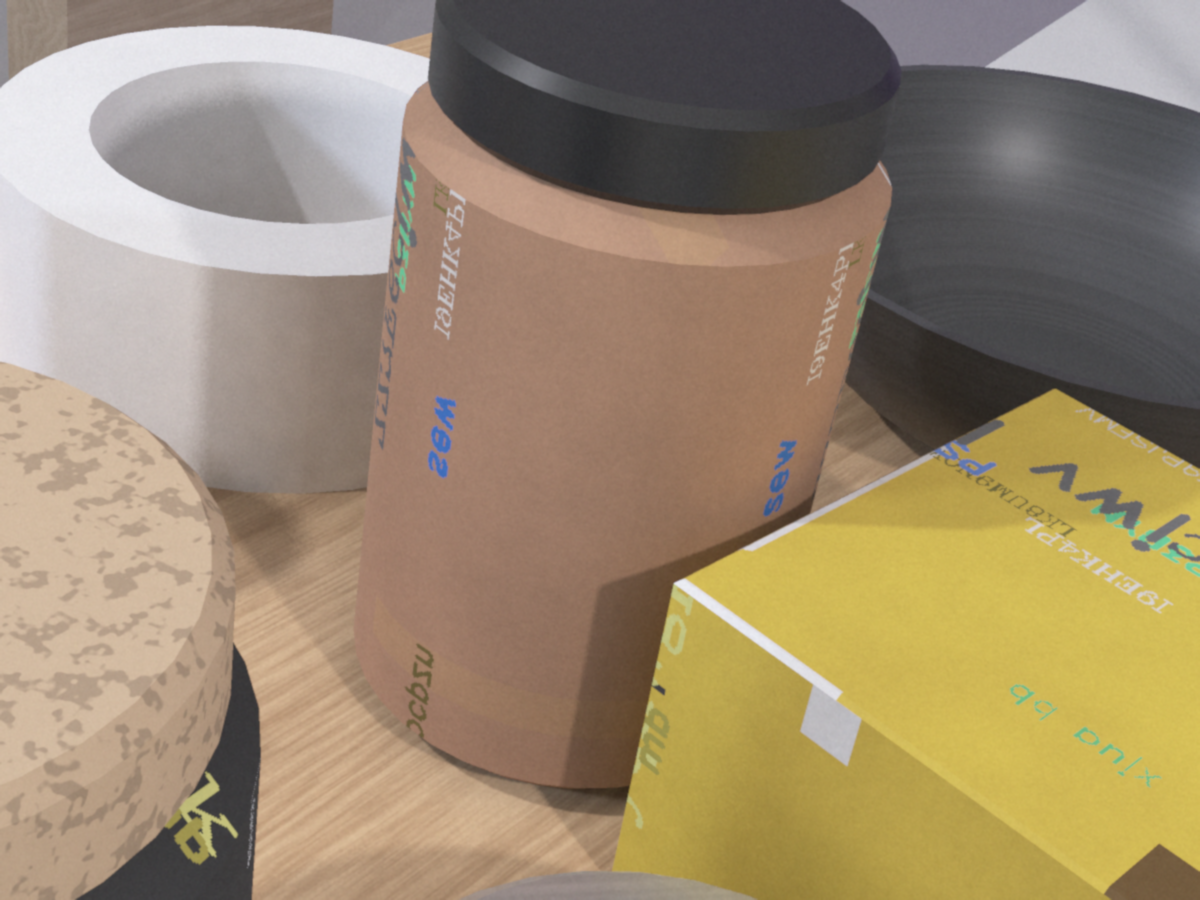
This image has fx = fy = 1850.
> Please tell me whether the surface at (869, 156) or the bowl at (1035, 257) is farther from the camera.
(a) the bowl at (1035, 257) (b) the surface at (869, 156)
(a) the bowl at (1035, 257)
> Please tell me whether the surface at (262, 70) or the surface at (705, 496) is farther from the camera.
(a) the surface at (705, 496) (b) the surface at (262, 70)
(b) the surface at (262, 70)
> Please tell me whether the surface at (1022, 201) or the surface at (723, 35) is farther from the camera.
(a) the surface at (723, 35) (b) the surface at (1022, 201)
(b) the surface at (1022, 201)
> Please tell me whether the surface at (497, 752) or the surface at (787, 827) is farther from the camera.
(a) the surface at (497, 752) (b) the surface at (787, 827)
(a) the surface at (497, 752)
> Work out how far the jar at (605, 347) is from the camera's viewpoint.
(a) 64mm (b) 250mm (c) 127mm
(b) 250mm
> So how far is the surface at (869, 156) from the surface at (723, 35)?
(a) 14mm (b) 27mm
(b) 27mm
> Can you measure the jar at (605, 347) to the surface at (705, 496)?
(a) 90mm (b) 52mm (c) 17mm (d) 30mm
(d) 30mm
